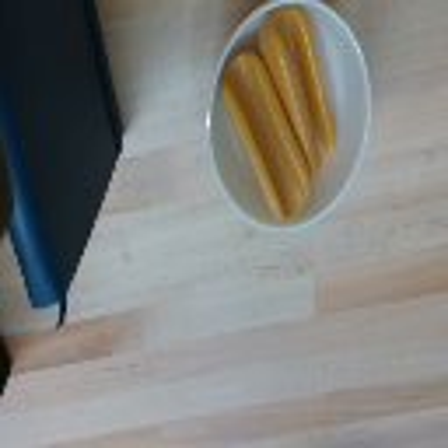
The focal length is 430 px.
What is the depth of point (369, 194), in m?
0.360
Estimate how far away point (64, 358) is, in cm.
42.0
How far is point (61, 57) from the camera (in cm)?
24.4
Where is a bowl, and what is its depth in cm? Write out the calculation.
Location: (344, 64)
Edges: (208, 115), (369, 115)
Size in the image = 369 − 208 = 161 px
True size ≈ 11.3 cm
Distance = focal length × true size / size in the image = 430 × 11.3 / 161 = 30.2 cm
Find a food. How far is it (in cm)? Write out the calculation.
Location: (278, 106)
Edges: (235, 126), (326, 103)
Size in the image = √((326 − 235)² + (126 − 103)²) = 94 px
True size ≈ 7.0 cm
Distance = focal length × true size / size in the image = 430 × 7.0 / 94 = 32.0 cm
